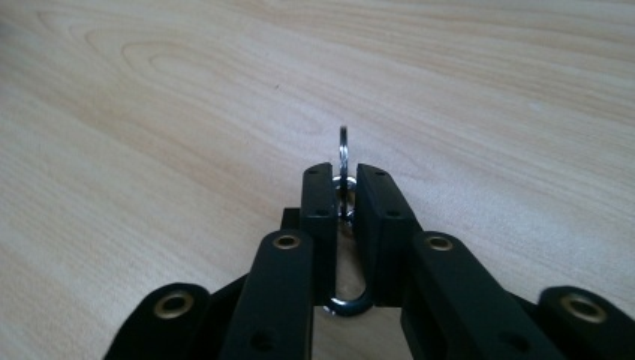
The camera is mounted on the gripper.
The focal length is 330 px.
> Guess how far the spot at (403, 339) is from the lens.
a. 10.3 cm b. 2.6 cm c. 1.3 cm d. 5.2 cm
a. 10.3 cm
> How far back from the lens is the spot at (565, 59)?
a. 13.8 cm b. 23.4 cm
a. 13.8 cm
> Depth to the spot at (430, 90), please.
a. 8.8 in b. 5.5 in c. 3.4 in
b. 5.5 in
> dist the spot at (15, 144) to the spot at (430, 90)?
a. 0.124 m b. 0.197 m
b. 0.197 m
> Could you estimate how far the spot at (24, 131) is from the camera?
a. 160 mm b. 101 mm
a. 160 mm
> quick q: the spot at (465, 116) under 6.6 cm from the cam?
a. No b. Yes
a. No
